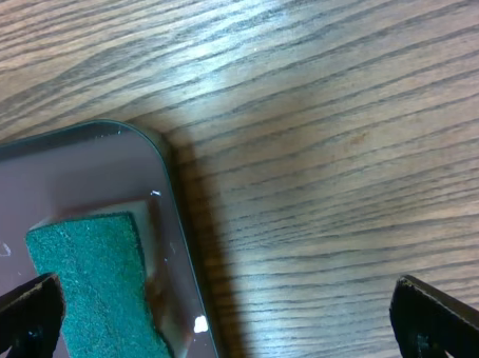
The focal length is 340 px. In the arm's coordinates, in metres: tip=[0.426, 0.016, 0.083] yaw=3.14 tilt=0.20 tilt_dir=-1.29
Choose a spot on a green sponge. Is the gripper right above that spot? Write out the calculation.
Green sponge: at (84, 249)
Spot straight below the gripper: (236, 193)
Offset right in the image ≈ -0.069 m
Offset up in the image ≈ -0.019 m
Image right, in the arm's axes = (cos(yaw), sin(yaw)) = (cos(3.14), sin(3.14)) = (-1.000, 0.002)
Image up, in the arm's axes = (-sin(yaw), cos(yaw)) = (-0.002, -1.000)
Move = offset right × image right + offset up × image up = -0.069 × (-1.000, 0.002) + (-0.019) × (-0.002, -1.000) = (0.069, 0.019) m
New position = tip + move = (0.426, 0.016) + (0.069, 0.019) = (0.495, 0.035) m
Distance to move = √(0.069² + 0.019²) = 0.072 m
Lined up (within 0.02 m)? 0.072 ≥ 0.02, so no
